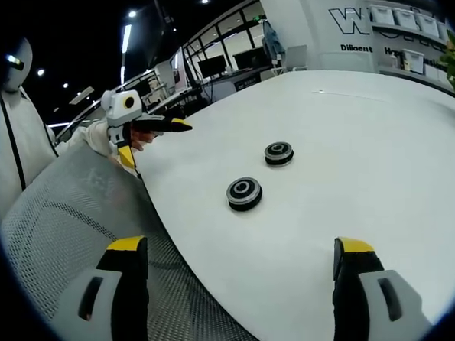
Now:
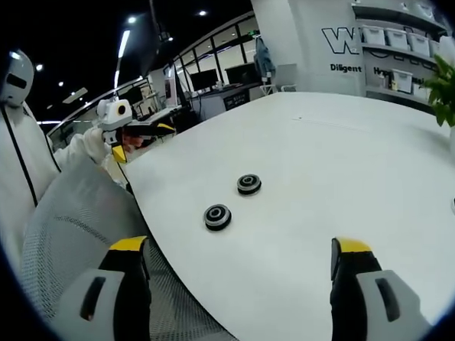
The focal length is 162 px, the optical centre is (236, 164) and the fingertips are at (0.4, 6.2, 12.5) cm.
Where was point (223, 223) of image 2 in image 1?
[252, 201]
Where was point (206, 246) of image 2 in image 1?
[228, 233]
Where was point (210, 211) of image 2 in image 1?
[235, 186]
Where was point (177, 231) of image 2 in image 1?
[193, 215]
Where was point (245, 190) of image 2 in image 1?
[275, 160]
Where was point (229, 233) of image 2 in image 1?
[258, 213]
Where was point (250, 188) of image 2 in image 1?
[281, 157]
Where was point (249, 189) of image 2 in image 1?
[280, 158]
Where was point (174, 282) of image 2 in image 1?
[188, 277]
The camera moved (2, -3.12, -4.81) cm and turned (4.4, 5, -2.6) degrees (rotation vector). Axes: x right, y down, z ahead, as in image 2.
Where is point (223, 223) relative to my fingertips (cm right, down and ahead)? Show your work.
In image 1: (252, 201)
Lens distortion: too large to triangulate
Estimated depth: about 22.9 cm
Right of the camera: about -2.0 cm
Down from the camera: about 8.8 cm
Offset = (right, down, depth) - fingertips = (-2.0, 8.8, 22.9) - (0.4, 6.2, 12.5) = (-2.4, 2.6, 10.4) cm
Would the fingertips close on that exact spot? no
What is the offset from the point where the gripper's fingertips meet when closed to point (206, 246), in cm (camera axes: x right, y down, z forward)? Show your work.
In image 1: (228, 233)
Lens distortion: too large to triangulate
Estimated depth: about 21.1 cm
Right of the camera: about -4.4 cm
Down from the camera: about 12.0 cm
Offset = (right, down, depth) - fingertips = (-4.4, 12.0, 21.1) - (0.4, 6.2, 12.5) = (-4.8, 5.8, 8.6) cm
Would the fingertips close on that exact spot? no
